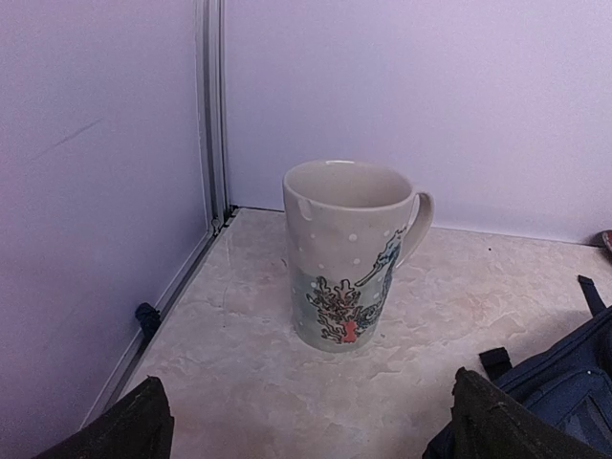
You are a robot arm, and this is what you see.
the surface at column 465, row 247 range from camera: 41.6 centimetres
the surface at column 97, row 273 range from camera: 26.8 centimetres
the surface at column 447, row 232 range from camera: 44.8 centimetres
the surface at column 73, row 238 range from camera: 23.4 centimetres
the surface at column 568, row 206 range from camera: 44.1 centimetres
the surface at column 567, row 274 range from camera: 36.0 centimetres
